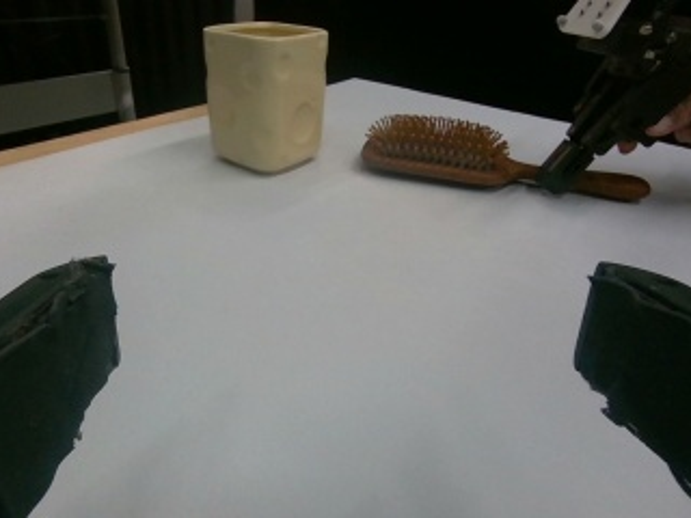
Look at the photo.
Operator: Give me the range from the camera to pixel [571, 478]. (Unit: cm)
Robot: Around 18.6cm.
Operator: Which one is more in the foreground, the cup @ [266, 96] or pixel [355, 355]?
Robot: Pixel [355, 355].
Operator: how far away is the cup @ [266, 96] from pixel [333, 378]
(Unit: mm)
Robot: Around 238mm.
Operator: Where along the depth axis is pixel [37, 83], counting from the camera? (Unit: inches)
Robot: Around 58.0in.
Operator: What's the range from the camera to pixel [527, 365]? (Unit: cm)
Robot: Around 23.7cm.
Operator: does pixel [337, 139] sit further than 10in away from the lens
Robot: Yep.
